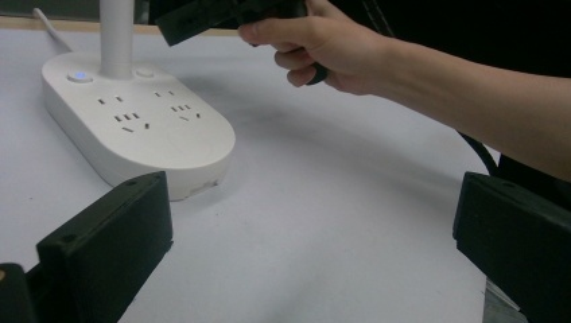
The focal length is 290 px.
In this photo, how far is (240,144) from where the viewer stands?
11.07 inches

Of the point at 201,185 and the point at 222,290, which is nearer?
the point at 222,290

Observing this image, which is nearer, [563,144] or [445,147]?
[563,144]

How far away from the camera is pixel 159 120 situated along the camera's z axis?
8.59 inches

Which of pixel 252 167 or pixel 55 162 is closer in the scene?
pixel 55 162

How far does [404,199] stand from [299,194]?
120 mm

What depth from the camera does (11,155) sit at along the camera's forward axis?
0.19 m

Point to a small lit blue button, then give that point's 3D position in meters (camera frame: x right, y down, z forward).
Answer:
(80,77), at (-0.160, -0.066, 0.225)

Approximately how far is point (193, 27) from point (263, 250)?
19.4cm

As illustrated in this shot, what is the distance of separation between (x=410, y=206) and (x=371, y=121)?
18.0 centimetres

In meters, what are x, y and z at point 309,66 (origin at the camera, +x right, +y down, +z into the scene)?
(0.022, -0.092, 0.281)

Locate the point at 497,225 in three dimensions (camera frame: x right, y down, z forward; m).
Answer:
(0.054, 0.016, 0.074)

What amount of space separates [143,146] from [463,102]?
10.35 inches

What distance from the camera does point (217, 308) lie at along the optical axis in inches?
6.11

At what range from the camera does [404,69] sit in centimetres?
25.7

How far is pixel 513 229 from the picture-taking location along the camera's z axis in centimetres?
7.0

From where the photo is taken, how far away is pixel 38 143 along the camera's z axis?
20.3 cm

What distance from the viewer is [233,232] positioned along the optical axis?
19.8 centimetres
